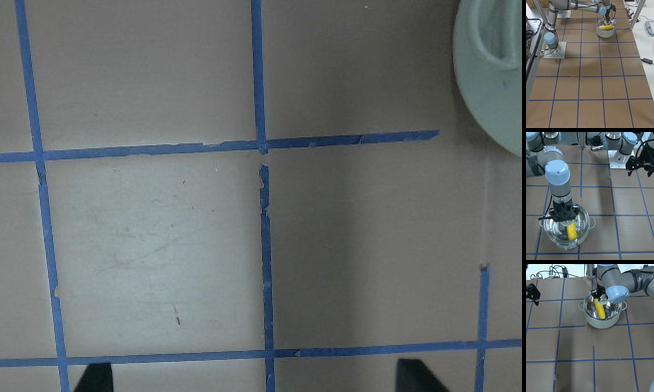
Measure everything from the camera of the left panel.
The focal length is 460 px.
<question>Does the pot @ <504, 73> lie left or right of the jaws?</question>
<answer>right</answer>
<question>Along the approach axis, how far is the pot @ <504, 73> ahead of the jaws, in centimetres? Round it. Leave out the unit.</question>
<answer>22</answer>
